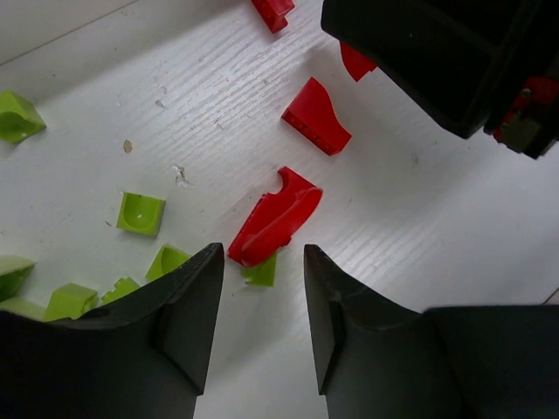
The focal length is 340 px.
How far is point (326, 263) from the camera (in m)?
0.117
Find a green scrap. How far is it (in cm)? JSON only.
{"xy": [260, 273], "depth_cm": 16.3}
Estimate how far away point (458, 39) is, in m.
0.095
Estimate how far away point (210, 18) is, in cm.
16.1
